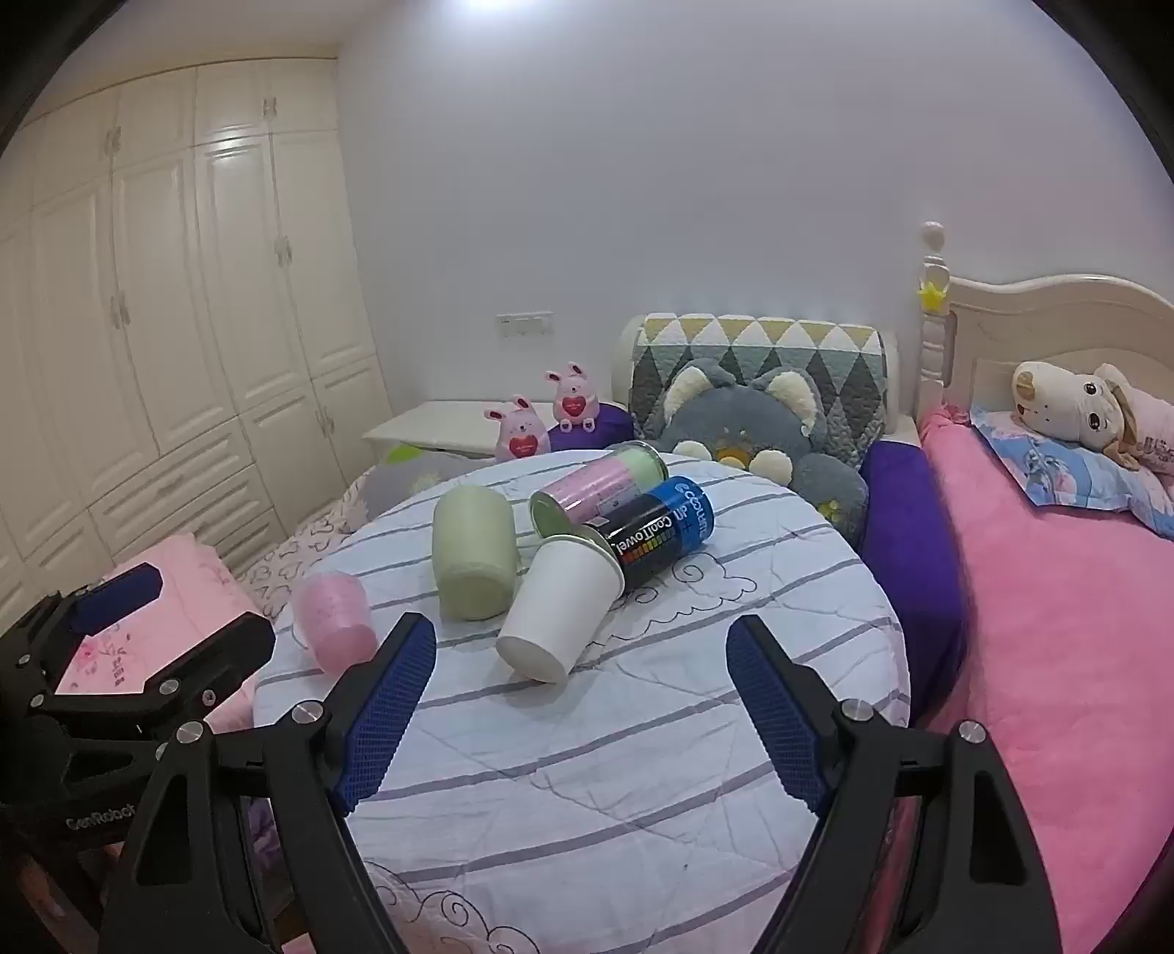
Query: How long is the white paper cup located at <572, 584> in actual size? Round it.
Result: approx. 4 in
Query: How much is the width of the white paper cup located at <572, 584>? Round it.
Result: approx. 2 in
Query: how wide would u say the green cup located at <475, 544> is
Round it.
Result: approx. 3 in
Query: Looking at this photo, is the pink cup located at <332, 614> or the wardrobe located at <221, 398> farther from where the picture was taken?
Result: the wardrobe
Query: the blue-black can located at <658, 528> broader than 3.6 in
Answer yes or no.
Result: no
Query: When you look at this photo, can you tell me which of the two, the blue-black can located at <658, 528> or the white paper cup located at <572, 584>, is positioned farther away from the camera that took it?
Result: the blue-black can
